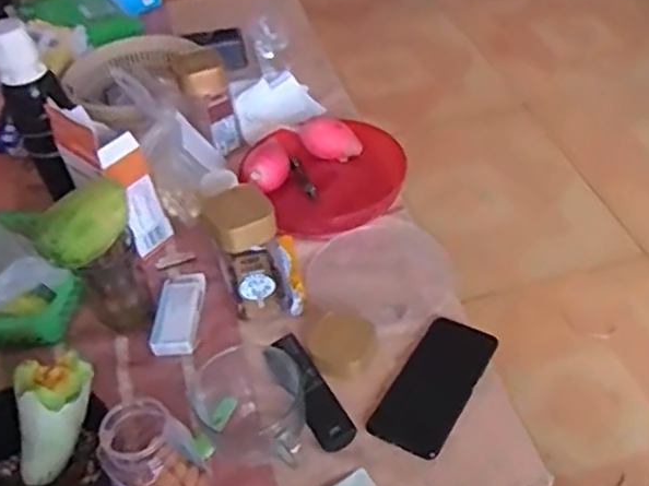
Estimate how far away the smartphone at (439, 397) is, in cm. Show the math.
Edge pixels: (466, 324), (397, 447)
Physical size across the line of sight ≈ 14.4 cm
Size in pixels = √((466 − 397)² + (447 − 324)²) = 141 px
Focal length ≈ 690 px
Depth = focal length × physical size ÷ size in pixels = 690 × 14.4 ÷ 141 = 70.5 cm
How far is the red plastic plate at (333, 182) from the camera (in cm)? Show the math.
Edge pixels: (254, 145), (401, 146)
Physical size across the line of sight ≈ 19.5 cm
Size in pixels = √((401 − 254)² + (146 − 145)²) = 147 px
Depth = focal length × physical size ÷ size in pixels = 690 × 19.5 ÷ 147 = 91.5 cm
